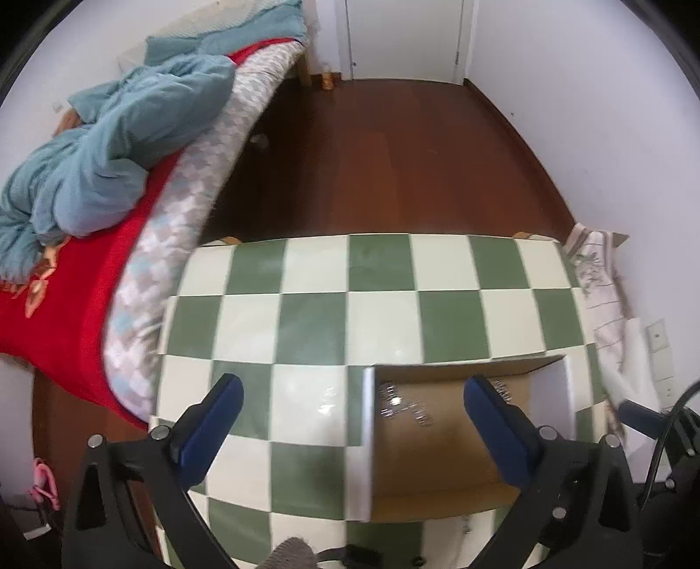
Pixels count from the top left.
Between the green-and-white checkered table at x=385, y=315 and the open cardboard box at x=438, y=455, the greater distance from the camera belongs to the green-and-white checkered table.
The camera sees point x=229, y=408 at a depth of 9 cm.
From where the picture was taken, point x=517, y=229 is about 87 cm away.
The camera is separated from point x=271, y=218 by 94 cm.
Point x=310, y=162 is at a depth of 107 cm.
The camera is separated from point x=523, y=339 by 26 cm.
